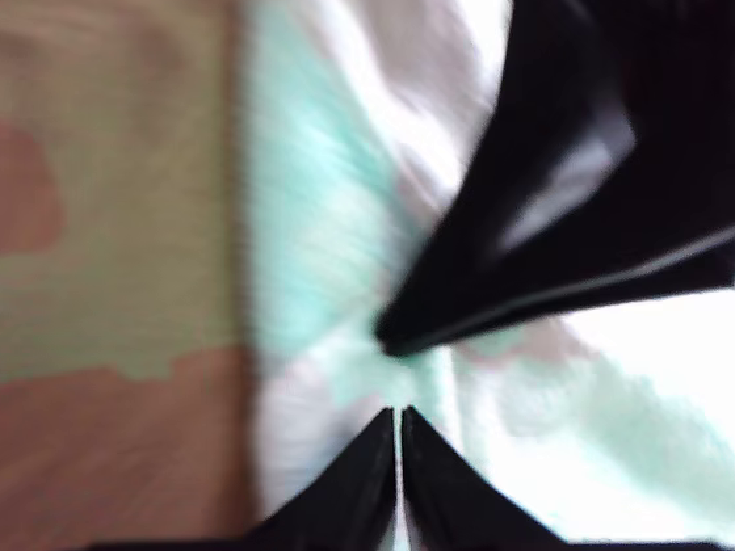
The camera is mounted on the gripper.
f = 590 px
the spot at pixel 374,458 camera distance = 4.1 in
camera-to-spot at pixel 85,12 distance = 5.3 in
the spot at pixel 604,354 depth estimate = 7.7 in
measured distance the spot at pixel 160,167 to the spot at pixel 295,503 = 3.3 in
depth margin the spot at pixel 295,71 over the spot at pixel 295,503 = 2.8 in
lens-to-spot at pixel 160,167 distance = 5.4 in
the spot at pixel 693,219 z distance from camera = 4.1 in
